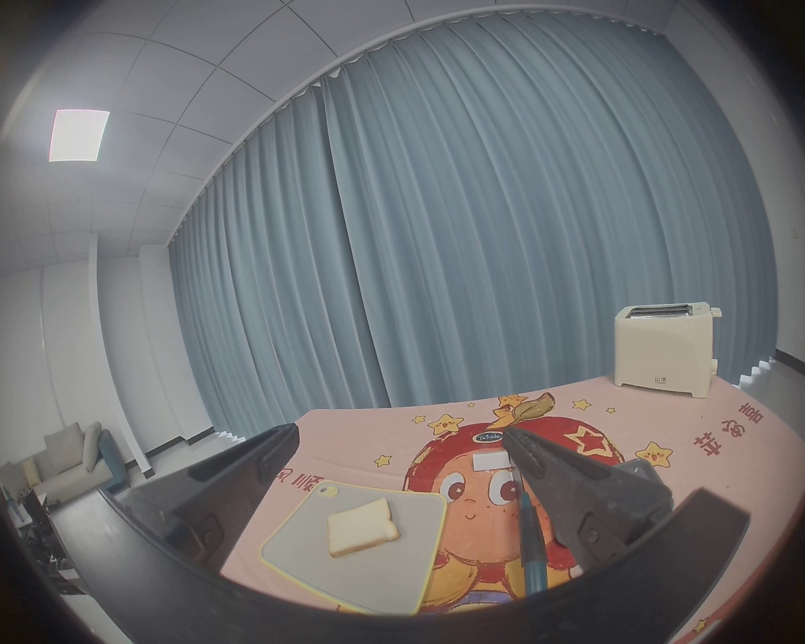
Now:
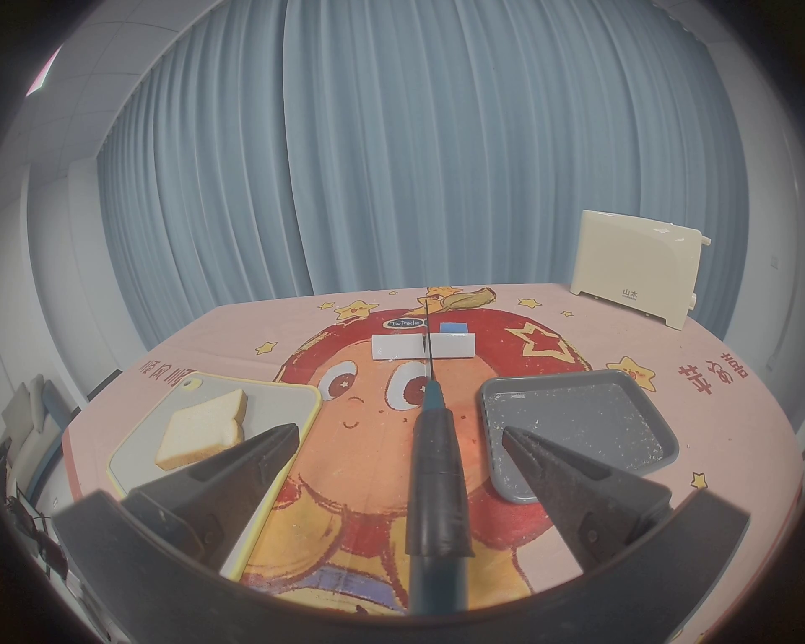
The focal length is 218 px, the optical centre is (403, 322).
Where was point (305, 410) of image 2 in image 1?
[439, 511]
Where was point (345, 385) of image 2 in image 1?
[459, 491]
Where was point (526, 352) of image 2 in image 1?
[578, 454]
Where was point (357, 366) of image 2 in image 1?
[464, 476]
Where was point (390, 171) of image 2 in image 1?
[446, 283]
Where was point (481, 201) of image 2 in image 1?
[528, 297]
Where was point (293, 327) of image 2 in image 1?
[399, 442]
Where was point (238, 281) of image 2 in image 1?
[313, 377]
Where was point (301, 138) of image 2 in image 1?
[366, 259]
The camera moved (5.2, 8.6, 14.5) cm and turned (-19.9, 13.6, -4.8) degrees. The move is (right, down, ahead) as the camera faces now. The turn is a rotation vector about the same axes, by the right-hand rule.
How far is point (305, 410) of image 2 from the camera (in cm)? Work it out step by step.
In image 1: (439, 511)
Lens distortion: too large to triangulate
Estimated depth ≈ 18.4 cm
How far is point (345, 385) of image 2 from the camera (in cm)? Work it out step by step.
In image 1: (459, 491)
Lens distortion: too large to triangulate
Estimated depth ≈ 21.6 cm
